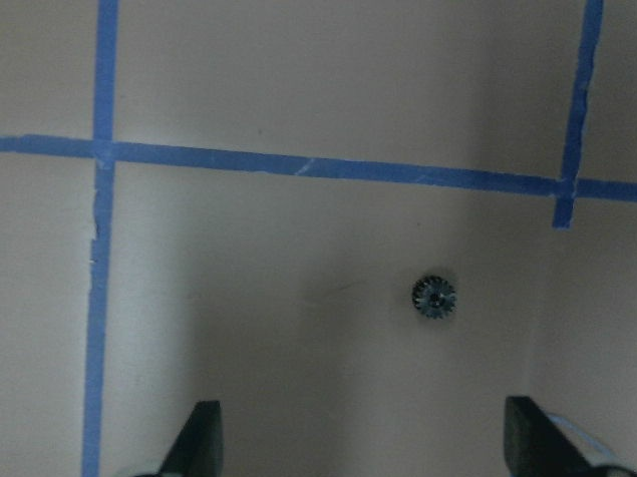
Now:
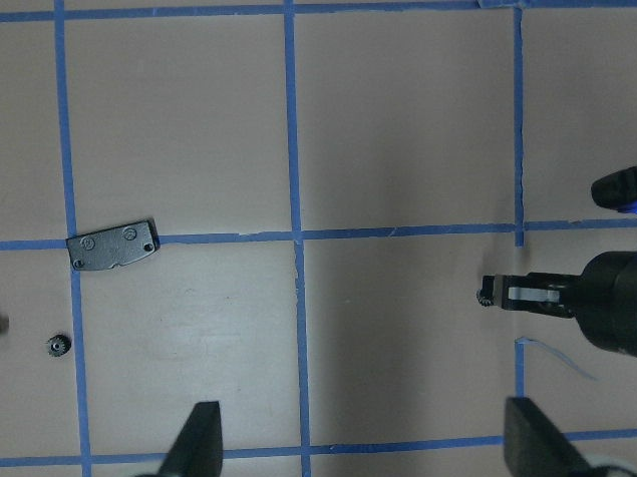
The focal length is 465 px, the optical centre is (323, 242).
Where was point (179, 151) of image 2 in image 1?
out of view
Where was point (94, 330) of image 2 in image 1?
out of view
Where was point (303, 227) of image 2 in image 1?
[117, 136]
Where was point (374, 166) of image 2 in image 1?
[280, 21]
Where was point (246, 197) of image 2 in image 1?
[0, 55]
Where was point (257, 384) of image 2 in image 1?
[7, 436]
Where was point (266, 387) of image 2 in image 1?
[24, 444]
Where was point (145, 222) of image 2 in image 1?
out of view
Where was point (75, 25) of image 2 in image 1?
out of view
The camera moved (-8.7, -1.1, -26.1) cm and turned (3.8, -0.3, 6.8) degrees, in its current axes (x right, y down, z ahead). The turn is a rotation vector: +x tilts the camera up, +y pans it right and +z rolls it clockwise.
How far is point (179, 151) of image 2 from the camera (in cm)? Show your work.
Same point in image 1: out of view, so can't triangulate
Depth ~ 49.4 cm
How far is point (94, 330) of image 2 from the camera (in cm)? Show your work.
Same point in image 1: out of view, so can't triangulate
Depth ~ 50.2 cm
